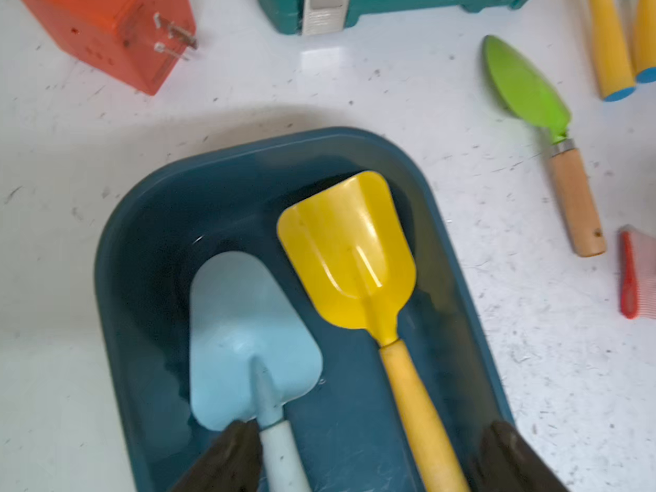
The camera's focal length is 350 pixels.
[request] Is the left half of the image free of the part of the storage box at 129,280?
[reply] no
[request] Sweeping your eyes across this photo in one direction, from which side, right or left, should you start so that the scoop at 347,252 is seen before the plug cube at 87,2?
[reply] right
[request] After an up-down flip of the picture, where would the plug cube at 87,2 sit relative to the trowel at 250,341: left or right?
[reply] left
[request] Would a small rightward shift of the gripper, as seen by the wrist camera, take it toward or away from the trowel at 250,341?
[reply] away from
